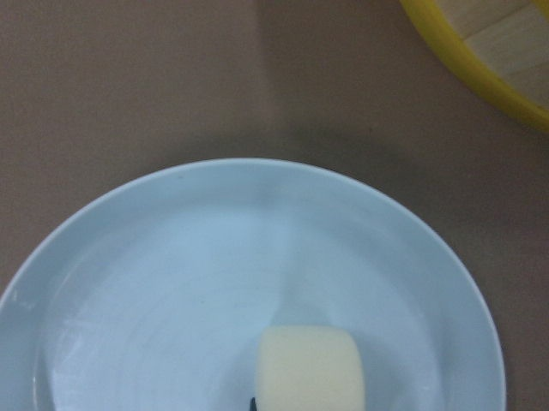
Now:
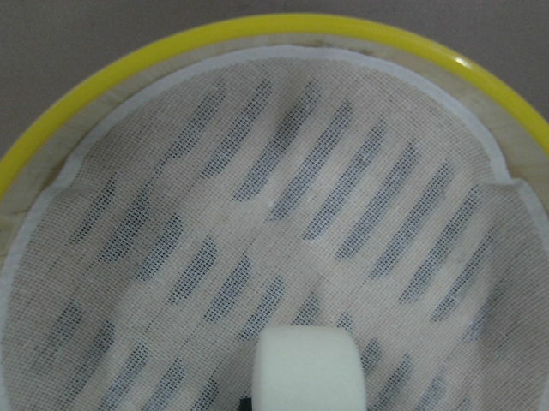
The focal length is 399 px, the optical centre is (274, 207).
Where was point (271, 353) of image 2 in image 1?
moved
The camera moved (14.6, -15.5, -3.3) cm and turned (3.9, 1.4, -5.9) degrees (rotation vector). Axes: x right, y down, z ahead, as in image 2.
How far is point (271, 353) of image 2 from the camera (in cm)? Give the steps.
Match in image 1: it moved, so can't triangulate
Depth by eye ≈ 12.7 cm
